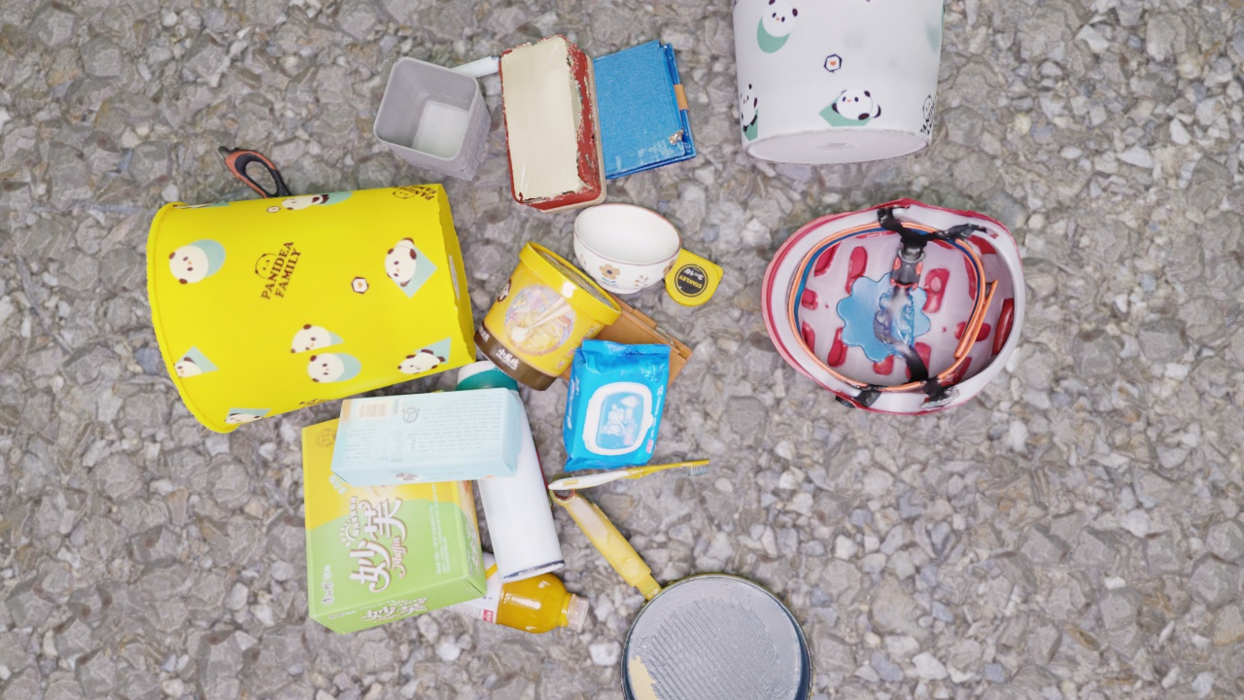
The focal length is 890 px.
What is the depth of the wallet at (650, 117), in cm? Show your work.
Endpoints: (631, 47), (650, 169)
Physical span ≈ 13.4 cm
Apparent span = √((650 - 631)² + (169 - 47)²) = 123 px
Depth = focal length · physical span / apparent span = 890 · 13.4 / 123 = 97.0 cm
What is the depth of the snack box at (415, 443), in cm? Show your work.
Endpoints: (335, 444), (521, 432)
Physical span ≈ 18.0 cm
Apparent span = √((521 - 335)² + (444 - 432)²) = 186 px
Depth = focal length · physical span / apparent span = 890 · 18.0 / 186 = 86.1 cm
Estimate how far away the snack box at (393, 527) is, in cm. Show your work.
Endpoints: (338, 418), (338, 633)
Physical span ≈ 21.6 cm
Apparent span = 633 - 418 = 215 px
Depth = focal length · physical span / apparent span = 890 · 21.6 / 215 = 89.4 cm
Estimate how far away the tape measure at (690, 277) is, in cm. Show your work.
Endpoints: (703, 257), (679, 304)
Physical span ≈ 5.7 cm
Apparent span = √((703 - 679)² + (304 - 257)²) = 53 px
Depth = focal length · physical span / apparent span = 890 · 5.7 / 53 = 95.7 cm
